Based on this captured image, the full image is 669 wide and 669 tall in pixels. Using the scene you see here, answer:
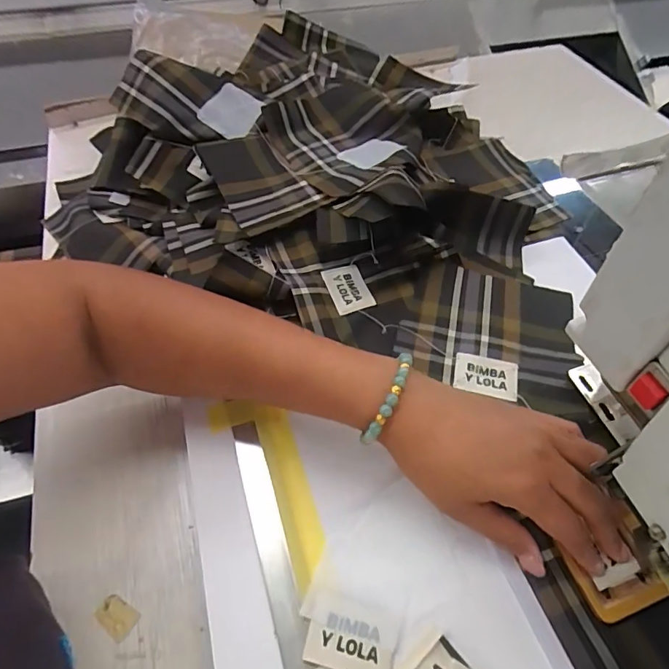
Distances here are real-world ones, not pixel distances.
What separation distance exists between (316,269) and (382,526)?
222mm

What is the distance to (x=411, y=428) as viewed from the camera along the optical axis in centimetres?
27.6

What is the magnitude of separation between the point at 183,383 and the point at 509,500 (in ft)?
0.71

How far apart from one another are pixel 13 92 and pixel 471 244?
2.860ft

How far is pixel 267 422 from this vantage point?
0.34m

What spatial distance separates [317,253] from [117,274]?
17.0 centimetres

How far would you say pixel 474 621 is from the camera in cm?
26.8

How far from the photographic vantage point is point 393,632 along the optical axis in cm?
26.4

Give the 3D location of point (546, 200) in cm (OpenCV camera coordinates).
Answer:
(23.1, -14.5, 50.2)

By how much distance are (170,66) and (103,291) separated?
32.4 cm

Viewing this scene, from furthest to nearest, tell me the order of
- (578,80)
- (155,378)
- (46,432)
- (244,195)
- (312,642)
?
(578,80) → (244,195) → (46,432) → (155,378) → (312,642)

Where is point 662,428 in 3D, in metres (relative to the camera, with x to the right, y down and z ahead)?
(0.142, 0.041, 0.197)

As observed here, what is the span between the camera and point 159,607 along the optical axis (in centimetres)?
29.6

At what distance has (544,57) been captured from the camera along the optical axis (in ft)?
2.45

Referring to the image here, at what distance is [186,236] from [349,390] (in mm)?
253

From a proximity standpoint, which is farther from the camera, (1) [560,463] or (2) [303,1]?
(2) [303,1]

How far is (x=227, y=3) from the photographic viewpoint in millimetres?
936

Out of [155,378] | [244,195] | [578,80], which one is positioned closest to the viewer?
[155,378]

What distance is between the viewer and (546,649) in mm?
261

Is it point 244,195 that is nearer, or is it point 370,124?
point 244,195

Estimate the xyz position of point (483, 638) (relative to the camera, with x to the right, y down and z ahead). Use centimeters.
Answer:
(8.5, 17.3, 26.2)

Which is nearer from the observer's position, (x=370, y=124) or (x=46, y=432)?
(x=46, y=432)

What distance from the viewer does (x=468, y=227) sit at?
17.47 inches
